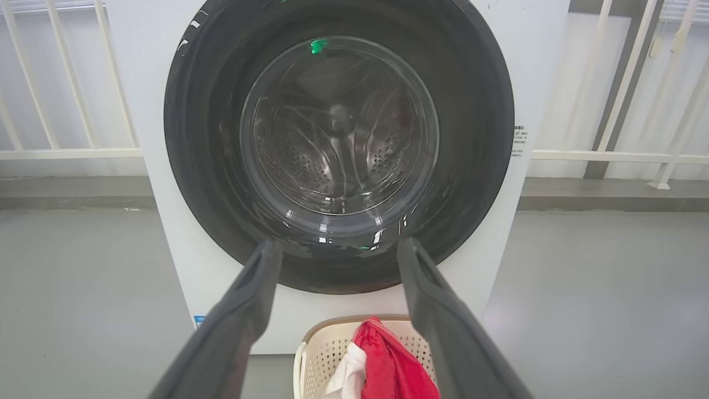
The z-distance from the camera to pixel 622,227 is 1.240 metres.
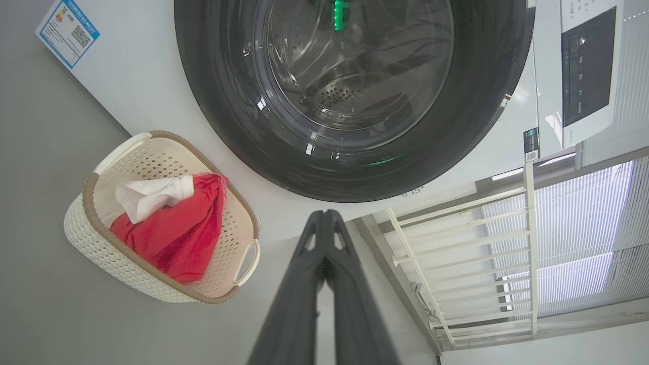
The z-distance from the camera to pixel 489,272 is 1.906 metres.
